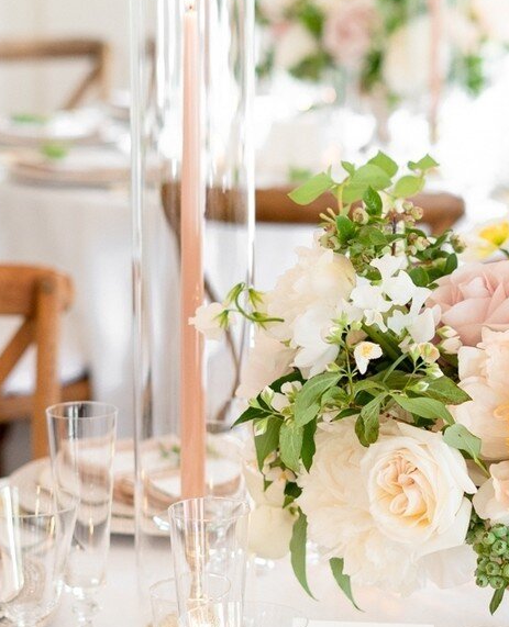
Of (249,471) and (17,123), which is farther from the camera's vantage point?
(17,123)

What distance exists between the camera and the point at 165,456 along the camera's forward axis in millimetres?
1560

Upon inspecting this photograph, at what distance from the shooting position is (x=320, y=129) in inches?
141

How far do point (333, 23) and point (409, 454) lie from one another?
2.49 meters

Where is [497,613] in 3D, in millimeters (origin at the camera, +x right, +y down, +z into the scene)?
(207, 256, 1577)

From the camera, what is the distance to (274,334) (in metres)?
1.33

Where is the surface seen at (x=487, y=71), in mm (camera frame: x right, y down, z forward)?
(475, -493, 3801)

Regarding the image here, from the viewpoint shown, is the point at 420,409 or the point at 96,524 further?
the point at 96,524

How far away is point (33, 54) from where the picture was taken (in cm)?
515

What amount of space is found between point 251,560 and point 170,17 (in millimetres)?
467

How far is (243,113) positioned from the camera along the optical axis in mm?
1525

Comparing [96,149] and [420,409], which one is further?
[96,149]

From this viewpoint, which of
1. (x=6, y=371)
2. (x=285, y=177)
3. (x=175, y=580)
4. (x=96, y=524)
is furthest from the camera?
(x=285, y=177)

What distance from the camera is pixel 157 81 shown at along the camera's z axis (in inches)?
60.2

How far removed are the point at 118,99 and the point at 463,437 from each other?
3241 millimetres

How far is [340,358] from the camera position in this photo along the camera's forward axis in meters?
1.28

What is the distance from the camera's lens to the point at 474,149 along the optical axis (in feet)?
12.9

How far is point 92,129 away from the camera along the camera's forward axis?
401cm

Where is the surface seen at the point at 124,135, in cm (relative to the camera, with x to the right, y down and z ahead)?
(-27, -37, 394)

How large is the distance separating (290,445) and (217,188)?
0.32 metres

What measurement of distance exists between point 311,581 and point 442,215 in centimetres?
118

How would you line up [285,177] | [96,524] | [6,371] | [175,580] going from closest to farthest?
[175,580], [96,524], [6,371], [285,177]

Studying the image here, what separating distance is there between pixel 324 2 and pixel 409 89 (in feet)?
0.82
